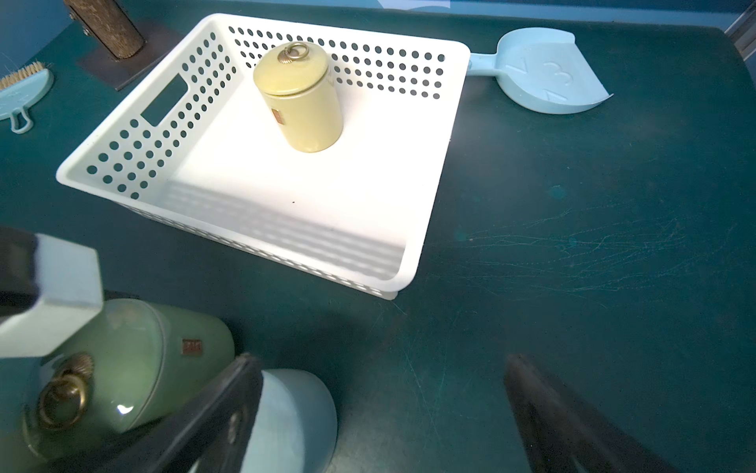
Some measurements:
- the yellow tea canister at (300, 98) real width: 72 mm
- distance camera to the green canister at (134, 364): 161 mm
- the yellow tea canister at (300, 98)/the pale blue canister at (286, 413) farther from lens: the yellow tea canister
